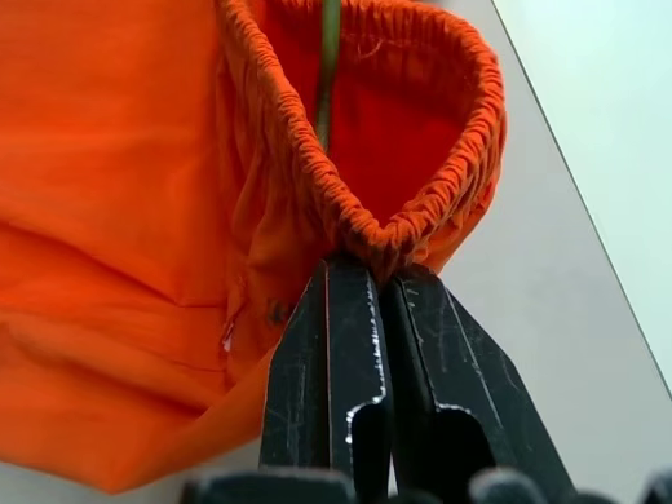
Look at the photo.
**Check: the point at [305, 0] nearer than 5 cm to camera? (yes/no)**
No.

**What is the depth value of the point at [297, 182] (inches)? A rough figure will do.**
The distance from the camera to the point at [297, 182] is 4 in.

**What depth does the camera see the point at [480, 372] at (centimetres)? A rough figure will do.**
The camera sees the point at [480, 372] at a depth of 6 cm.

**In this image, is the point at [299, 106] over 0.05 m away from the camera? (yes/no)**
Yes.

